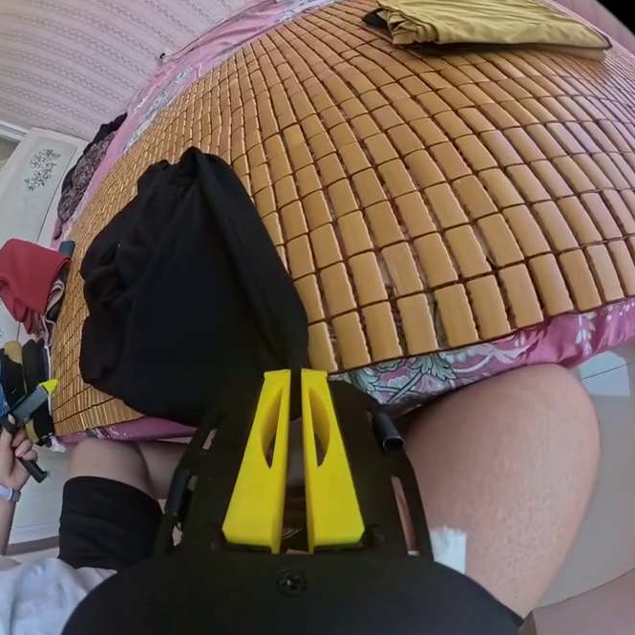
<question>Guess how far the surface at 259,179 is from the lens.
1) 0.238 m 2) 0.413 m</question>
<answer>1</answer>
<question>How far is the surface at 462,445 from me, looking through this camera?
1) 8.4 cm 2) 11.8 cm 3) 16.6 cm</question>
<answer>2</answer>
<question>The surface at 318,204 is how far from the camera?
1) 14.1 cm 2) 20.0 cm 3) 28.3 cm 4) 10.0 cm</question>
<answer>2</answer>
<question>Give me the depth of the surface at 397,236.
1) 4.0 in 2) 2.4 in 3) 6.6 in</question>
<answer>3</answer>
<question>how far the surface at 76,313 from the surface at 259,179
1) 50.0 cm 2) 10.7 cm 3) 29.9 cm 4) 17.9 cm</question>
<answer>1</answer>
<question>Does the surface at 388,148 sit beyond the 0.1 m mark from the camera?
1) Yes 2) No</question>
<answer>1</answer>
